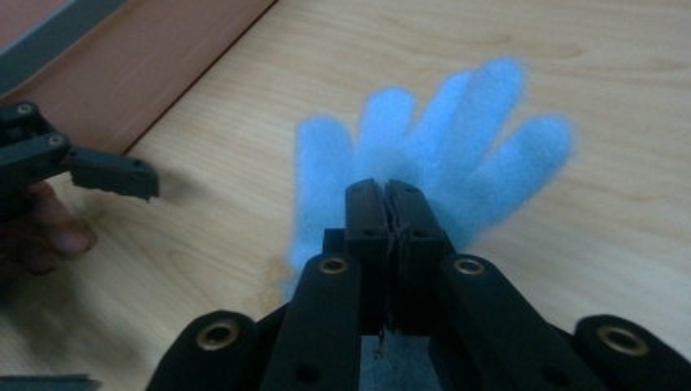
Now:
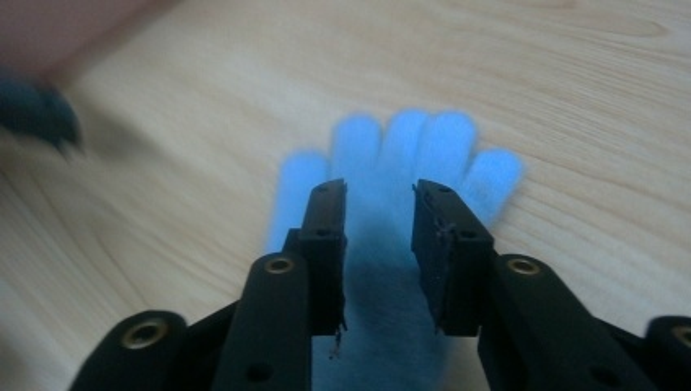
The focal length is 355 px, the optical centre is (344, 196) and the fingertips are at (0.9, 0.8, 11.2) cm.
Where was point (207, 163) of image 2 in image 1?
[244, 199]
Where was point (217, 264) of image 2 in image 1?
[262, 273]
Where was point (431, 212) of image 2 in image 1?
[392, 212]
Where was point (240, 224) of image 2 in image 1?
[273, 241]
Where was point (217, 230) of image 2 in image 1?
[257, 248]
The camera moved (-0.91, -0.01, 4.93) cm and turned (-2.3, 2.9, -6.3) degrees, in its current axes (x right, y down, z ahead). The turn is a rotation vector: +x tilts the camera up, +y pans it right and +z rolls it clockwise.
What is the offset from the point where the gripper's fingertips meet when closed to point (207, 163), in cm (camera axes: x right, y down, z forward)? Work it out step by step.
Match in image 1: (244, 199)
Lens distortion: small
Corrected for the turn = (244, 199) rotated by (2.3, -2.9, 6.3) degrees = (225, 173)
Parallax in x = 225 - 207 = 18 px
Pixels from centre = 225 - 344 = -119 px
Depth = (focal length × move right - pixels from centre × move ahead) / parallax = (355 × (-0.91) - (-119) × 4.93) / 18 = (-323.05 - (-586.67)) / 18 = 263.62 / 18 = 14.6 cm
Right of the camera = (x - centre x) × depth / focal length = (207 - 344) × 14.6 / 355 = -5.6 cm
Down from the camera = (y - centre y) × depth / focal length = (163 - 196) × 14.6 / 355 = -1.4 cm
From the fingertips = (right, down, depth) - fingertips = (-5.6, -1.4, 14.6) - (0.9, 0.8, 11.2) = (-6.5, -2.2, 3.4) cm
Is that point where the fingertips would close? no
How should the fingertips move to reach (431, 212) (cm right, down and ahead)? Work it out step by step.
Match in image 1: (392, 212)
Lens distortion: small
Corrected for the turn = (392, 212) rotated by (2.3, -2.9, 6.3) degrees = (373, 202)
Parallax in x = 373 - 431 = -58 px
Pixels from centre = 373 - 344 = 29 px
Depth = (focal length × move right - pixels from centre × move ahead) / parallax = (355 × (-0.91) - 29 × 4.93) / (-58) = (-323.05 - 142.97) / (-58) = -466.02 / (-58) = 8.0 cm
Right of the camera = (x - centre x) × depth / focal length = (431 - 344) × 8.0 / 355 = 2.0 cm
Down from the camera = (y - centre y) × depth / focal length = (212 - 196) × 8.0 / 355 = 0.4 cm
From the fingertips = (right, down, depth) - fingertips = (2.0, 0.4, 8.0) - (0.9, 0.8, 11.2) = (1.1, -0.4, -3.2) cm
Is that point where the fingertips would close? maybe
